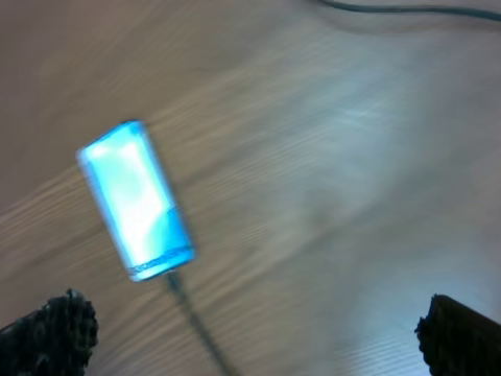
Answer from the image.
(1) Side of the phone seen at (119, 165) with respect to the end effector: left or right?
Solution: Left
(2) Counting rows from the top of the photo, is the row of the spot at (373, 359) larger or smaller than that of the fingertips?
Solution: Larger
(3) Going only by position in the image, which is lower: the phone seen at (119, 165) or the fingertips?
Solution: The fingertips
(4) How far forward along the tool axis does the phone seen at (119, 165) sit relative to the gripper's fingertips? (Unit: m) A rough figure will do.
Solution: 0.26 meters
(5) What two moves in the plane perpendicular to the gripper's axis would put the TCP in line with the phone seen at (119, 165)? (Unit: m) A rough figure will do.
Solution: 0.16 meters left, then 0.06 meters down
